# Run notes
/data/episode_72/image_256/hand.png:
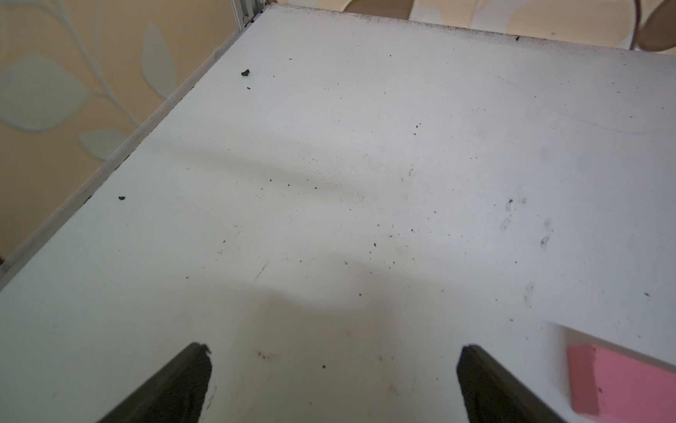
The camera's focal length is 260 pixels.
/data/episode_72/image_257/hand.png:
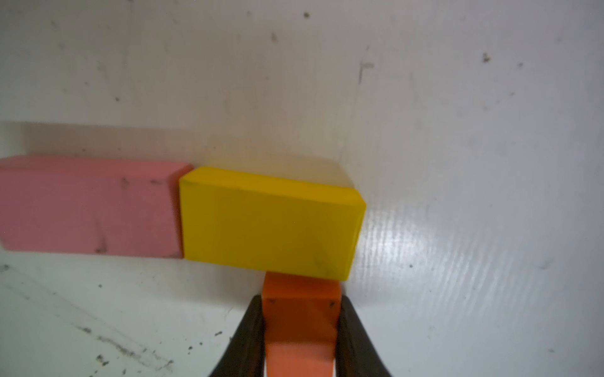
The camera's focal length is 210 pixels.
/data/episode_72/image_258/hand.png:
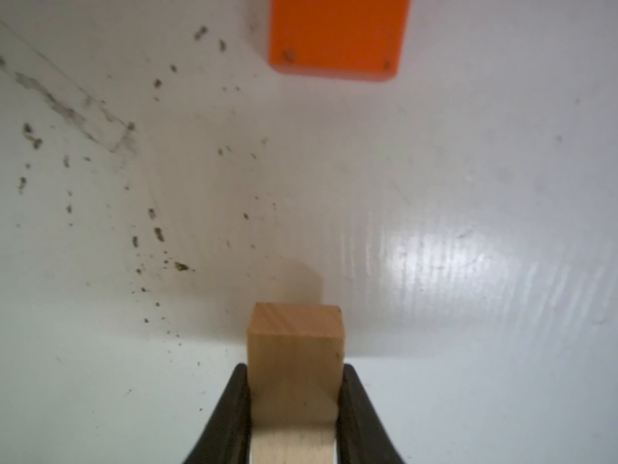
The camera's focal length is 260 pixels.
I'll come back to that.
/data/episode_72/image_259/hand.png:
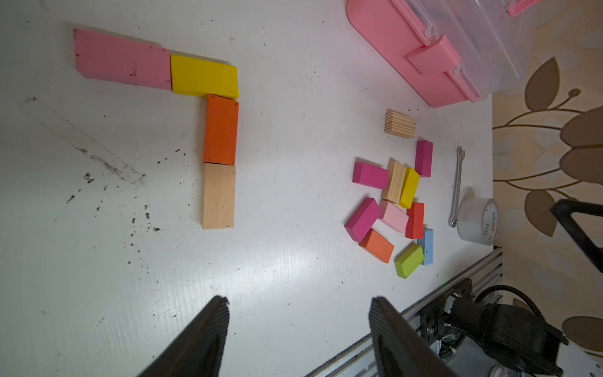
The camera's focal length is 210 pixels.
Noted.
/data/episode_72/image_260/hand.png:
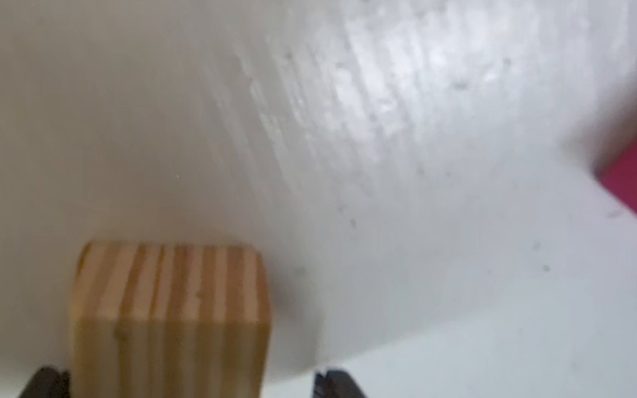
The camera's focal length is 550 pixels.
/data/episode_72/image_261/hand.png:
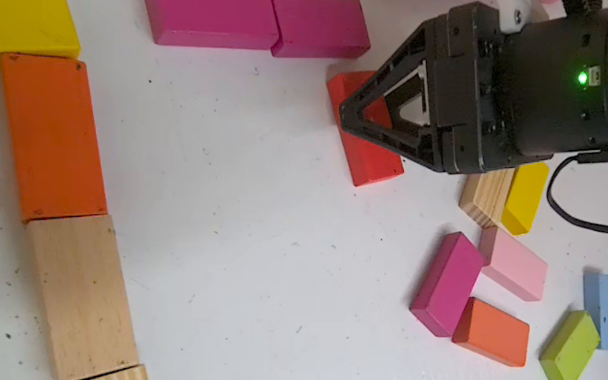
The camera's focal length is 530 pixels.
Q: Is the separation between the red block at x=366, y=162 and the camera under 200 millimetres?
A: No
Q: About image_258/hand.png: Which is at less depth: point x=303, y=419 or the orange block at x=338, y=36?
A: The orange block at x=338, y=36
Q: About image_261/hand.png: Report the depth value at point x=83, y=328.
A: 220 millimetres
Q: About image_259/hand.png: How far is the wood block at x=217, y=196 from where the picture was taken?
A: 203 millimetres
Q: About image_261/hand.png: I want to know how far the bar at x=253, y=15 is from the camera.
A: 289 millimetres
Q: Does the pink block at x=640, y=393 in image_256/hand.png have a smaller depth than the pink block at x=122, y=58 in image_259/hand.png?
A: Yes
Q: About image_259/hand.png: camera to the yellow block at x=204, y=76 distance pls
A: 196 millimetres
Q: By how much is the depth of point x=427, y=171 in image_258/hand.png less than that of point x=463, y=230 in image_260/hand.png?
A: 25 millimetres
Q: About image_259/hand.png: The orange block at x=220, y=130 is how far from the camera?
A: 203 millimetres
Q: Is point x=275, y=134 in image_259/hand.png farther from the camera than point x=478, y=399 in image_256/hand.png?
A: Yes
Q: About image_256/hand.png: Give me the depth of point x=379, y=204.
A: 186 millimetres
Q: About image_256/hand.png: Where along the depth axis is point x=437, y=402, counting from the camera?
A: 126 millimetres
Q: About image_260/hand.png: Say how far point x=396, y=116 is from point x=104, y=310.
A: 50 millimetres
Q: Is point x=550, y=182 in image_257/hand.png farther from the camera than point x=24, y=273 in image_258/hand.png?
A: No
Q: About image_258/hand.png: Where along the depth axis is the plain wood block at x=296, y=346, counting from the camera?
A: 71 millimetres
